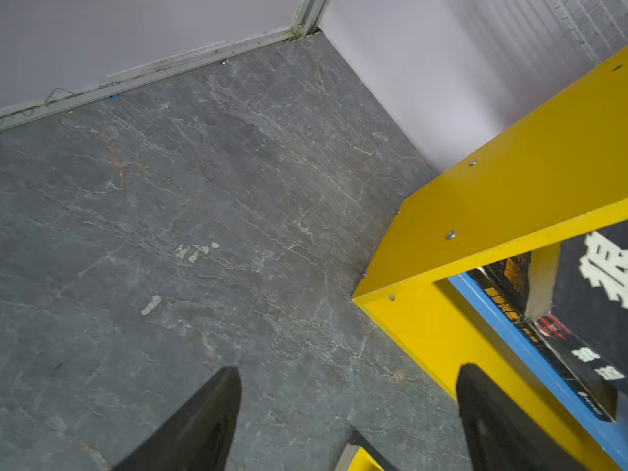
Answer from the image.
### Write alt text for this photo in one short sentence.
A gripper hovers above a grey marbled floor beside a yellow shelf unit holding books.

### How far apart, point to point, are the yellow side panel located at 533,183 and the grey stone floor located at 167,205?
Roughly 319 millimeters.

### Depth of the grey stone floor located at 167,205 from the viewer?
The camera is 272 millimeters from the grey stone floor located at 167,205.

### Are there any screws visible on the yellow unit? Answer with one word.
Yes

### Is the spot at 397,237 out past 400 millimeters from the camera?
No

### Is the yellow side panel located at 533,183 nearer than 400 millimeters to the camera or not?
Yes

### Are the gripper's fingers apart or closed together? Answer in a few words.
Apart, with nothing between them

